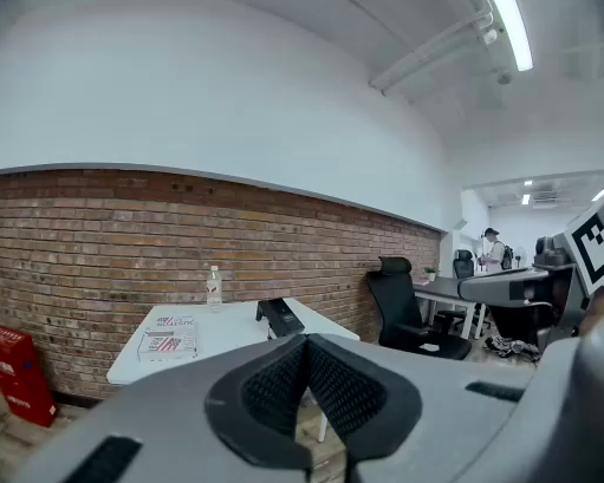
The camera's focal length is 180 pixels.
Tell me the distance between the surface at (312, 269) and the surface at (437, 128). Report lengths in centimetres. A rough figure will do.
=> It's about 308 cm.
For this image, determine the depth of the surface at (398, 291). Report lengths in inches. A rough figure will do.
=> It's 55 in away.
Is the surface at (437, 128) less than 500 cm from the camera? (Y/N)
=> Y
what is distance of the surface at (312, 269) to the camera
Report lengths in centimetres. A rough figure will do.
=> Depth: 124 cm.
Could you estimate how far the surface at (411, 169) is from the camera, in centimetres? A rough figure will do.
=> Depth: 169 cm.
